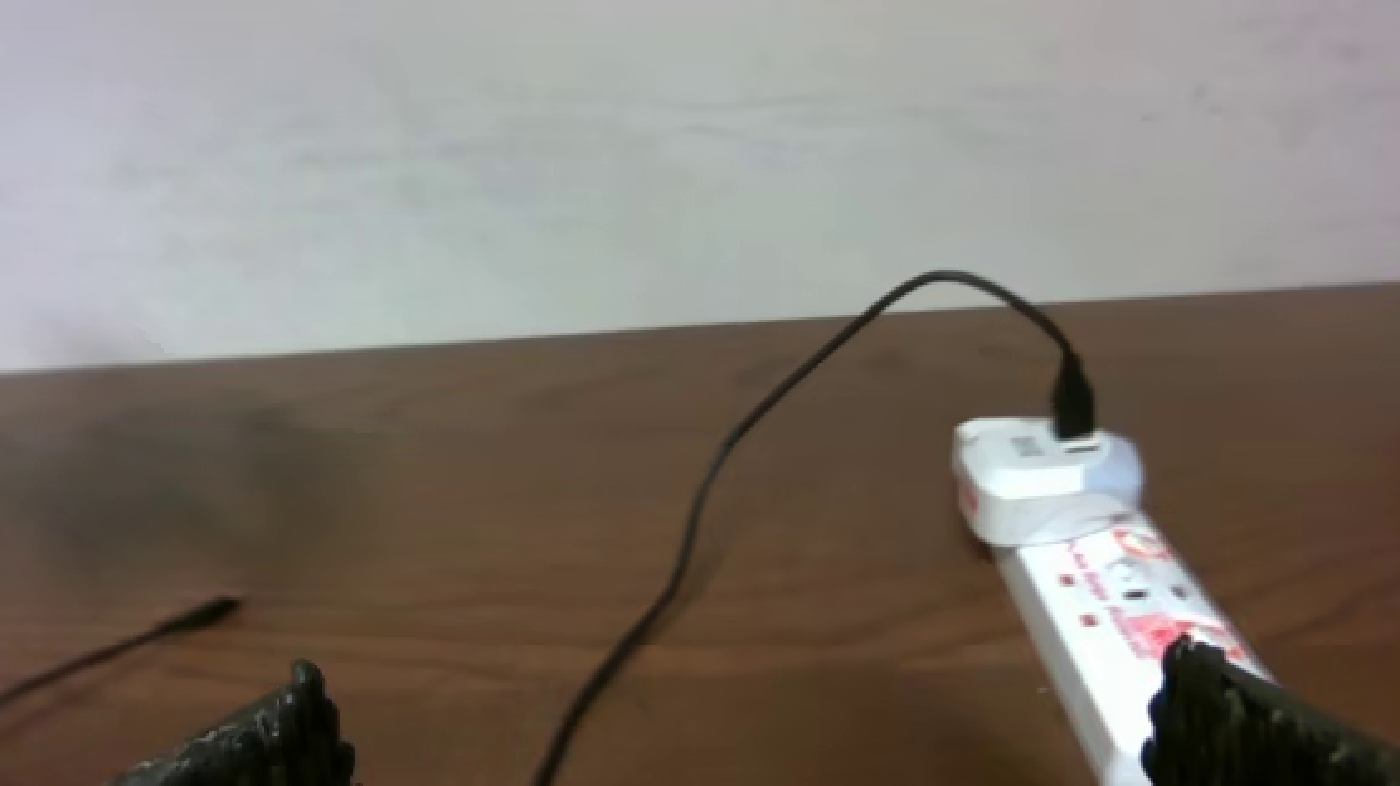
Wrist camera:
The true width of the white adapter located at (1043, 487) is 7.1 centimetres.
